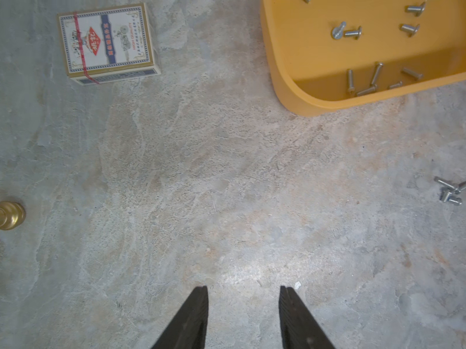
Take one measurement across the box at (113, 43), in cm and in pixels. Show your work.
Physical size ≈ 8.5 cm
Endpoints: (63, 51), (149, 38)
Size in the image = √((149 - 63)² + (51 - 38)²) = 87 px
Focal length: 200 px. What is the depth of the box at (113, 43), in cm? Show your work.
Depth = focal length · physical size / size in the image = 200 · 8.5 / 87 = 19.5 cm
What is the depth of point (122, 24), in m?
0.194
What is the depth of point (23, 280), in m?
0.217
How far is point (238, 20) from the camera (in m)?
0.215
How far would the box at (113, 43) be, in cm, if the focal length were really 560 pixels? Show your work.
Depth = focal length · physical size / size in the image = 560 · 8.5 / 87 = 54.7 cm
